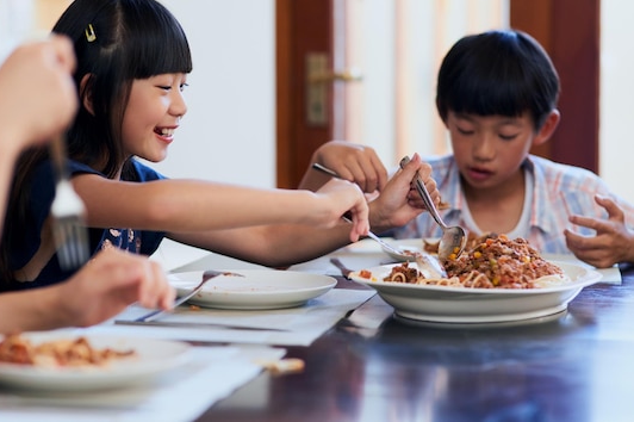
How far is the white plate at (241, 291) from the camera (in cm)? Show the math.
Edge pixels: (171, 285), (335, 285)
True span ≈ 22.4 cm
Span in pixels = 335 − 171 = 164 px
Focal length ≈ 1060 px
Depth = focal length × true span / span in pixels = 1060 × 22.4 / 164 = 144.8 cm
